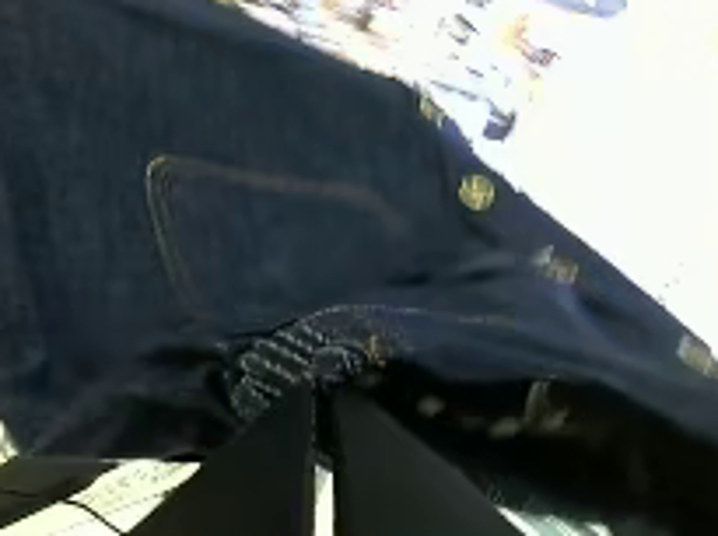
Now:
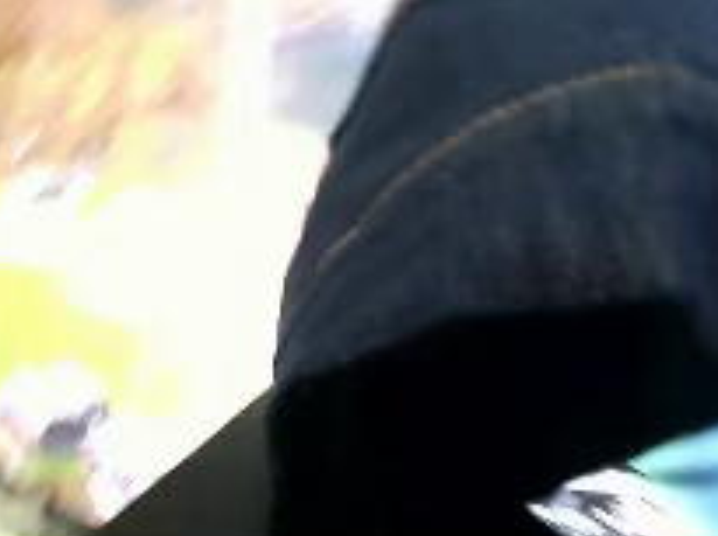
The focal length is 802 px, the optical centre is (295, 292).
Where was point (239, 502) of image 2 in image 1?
on the gripper
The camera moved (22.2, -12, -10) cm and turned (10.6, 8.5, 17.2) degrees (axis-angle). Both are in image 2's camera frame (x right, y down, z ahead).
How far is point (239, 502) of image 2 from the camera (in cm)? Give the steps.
Same point in image 1: it moves with the camera, so can't triangulate
Depth ≈ 10.9 cm
